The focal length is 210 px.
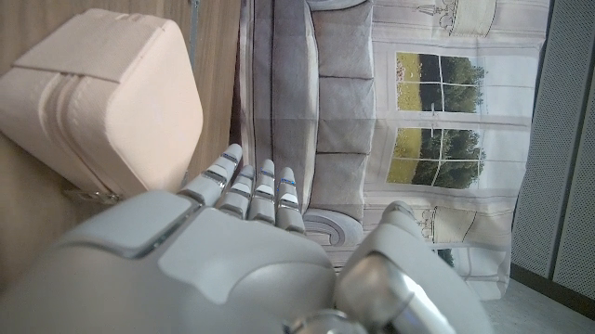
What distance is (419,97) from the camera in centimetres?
55.7

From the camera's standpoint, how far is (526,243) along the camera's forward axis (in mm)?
1170

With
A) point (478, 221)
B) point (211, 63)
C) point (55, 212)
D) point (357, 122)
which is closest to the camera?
point (55, 212)

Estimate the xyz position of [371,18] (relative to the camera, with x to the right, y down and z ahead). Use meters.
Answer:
(0.191, -0.389, 0.555)

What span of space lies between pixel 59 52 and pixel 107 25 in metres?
0.026

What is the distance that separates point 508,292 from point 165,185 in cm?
161.1

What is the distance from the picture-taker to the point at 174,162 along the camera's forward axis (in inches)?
5.36

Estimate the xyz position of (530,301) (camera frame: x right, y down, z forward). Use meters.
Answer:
(1.120, 0.576, 1.007)

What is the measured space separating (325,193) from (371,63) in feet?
1.143

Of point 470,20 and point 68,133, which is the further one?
point 470,20

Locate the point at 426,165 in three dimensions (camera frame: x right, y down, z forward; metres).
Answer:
(0.350, -0.022, 0.574)

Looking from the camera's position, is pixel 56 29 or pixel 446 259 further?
pixel 446 259

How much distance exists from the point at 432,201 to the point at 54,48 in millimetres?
753

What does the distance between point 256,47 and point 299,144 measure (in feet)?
0.822

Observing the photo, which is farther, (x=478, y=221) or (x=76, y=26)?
(x=478, y=221)

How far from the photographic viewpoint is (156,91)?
11.0 cm

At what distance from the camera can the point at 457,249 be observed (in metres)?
0.659

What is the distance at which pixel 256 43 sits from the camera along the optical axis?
52.4cm

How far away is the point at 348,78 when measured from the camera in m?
0.542

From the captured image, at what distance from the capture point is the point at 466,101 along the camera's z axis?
0.570m

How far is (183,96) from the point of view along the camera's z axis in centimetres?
14.1

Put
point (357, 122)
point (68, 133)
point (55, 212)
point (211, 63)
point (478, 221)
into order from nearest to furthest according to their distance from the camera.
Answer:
1. point (68, 133)
2. point (55, 212)
3. point (211, 63)
4. point (357, 122)
5. point (478, 221)

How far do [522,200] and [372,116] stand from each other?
1.279 m
